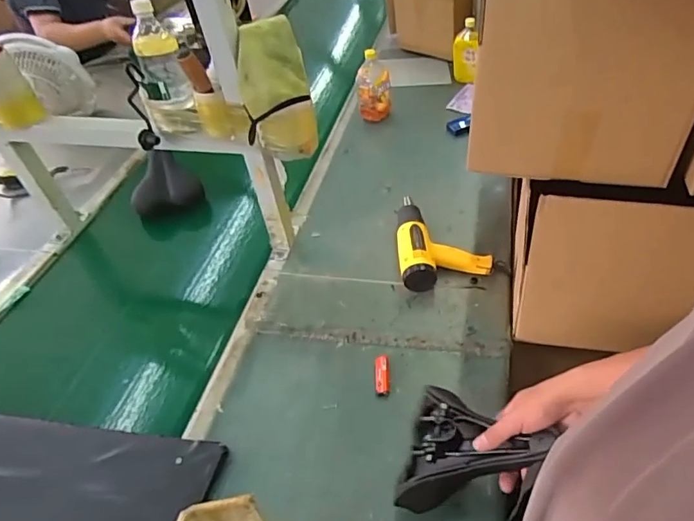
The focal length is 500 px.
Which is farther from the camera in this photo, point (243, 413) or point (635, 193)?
point (243, 413)

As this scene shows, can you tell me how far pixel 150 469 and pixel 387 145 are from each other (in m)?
0.949

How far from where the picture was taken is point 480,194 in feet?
3.922

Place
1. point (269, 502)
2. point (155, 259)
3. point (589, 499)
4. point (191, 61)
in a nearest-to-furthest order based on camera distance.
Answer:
point (589, 499) < point (269, 502) < point (191, 61) < point (155, 259)

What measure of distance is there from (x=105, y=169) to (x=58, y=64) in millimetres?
400

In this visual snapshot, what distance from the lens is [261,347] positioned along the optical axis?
0.988 meters

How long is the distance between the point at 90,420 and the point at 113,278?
1.195ft

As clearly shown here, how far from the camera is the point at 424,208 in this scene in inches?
46.06

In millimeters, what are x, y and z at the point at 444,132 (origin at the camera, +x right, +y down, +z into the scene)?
(292, -376, 1420)

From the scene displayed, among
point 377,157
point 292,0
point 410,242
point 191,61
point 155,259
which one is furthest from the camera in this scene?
point 292,0

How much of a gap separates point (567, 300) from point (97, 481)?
77.5 centimetres

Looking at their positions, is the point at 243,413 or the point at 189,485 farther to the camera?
the point at 243,413

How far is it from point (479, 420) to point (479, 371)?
10.14 inches

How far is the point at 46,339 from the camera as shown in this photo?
1.400 metres

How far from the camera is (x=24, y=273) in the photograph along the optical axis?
1218 millimetres

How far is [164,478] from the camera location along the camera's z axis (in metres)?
0.824

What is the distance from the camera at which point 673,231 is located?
64.8cm

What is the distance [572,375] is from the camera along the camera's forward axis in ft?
1.789

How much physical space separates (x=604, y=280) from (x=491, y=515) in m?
0.389

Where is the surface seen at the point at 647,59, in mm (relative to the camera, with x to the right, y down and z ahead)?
(388, -260, 579)

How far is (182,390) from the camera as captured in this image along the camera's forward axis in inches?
59.46

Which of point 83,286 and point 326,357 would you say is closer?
point 326,357

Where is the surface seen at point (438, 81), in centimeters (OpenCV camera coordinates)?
(30.9, -59.7, 160.4)
